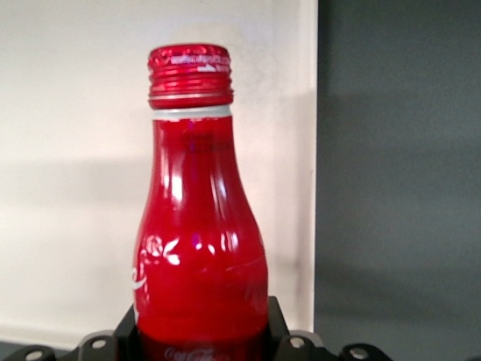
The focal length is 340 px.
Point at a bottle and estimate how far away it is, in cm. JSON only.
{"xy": [199, 272], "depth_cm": 10.6}
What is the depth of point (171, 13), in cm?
20.5
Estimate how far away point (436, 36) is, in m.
0.179
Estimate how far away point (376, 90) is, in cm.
19.0
